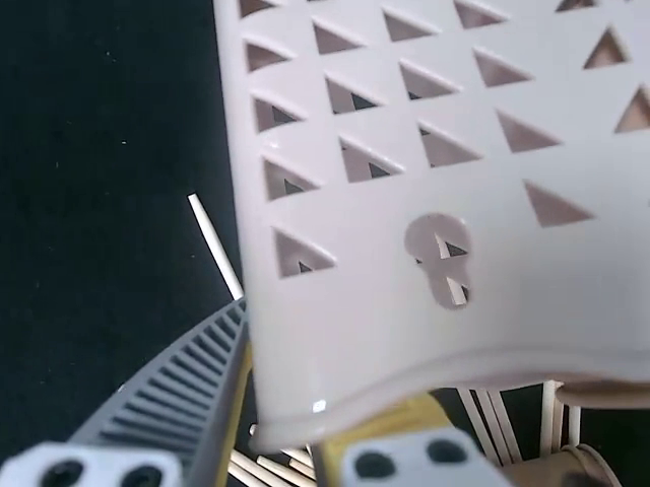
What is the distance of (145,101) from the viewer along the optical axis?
200 mm

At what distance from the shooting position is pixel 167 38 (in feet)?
0.64

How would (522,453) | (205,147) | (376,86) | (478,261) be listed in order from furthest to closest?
(522,453)
(205,147)
(376,86)
(478,261)

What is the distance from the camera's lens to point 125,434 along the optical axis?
11.1 centimetres

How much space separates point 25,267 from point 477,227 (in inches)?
8.10

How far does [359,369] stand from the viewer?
11.4 cm

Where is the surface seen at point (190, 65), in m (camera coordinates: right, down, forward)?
(-0.052, -0.072, 0.196)

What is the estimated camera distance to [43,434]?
24.5 cm

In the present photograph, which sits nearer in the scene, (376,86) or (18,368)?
(376,86)

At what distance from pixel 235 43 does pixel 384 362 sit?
112mm

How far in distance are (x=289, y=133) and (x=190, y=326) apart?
0.13 meters

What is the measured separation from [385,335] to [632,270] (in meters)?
0.06

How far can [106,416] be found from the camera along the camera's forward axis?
4.59 inches

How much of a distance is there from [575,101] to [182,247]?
0.546 ft

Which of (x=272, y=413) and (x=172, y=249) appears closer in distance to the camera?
(x=272, y=413)

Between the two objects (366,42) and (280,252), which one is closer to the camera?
(280,252)

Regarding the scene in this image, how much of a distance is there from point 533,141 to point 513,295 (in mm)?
47

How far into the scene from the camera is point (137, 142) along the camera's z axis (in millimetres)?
205

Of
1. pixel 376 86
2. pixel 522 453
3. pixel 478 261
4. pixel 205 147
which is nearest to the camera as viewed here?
pixel 478 261

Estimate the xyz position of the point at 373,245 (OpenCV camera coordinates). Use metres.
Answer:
(0.016, 0.002, 0.122)

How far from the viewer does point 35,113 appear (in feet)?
0.66

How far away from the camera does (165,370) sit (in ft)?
0.45

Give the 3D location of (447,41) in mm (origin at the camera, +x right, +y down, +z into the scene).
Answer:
(42, -61, 144)
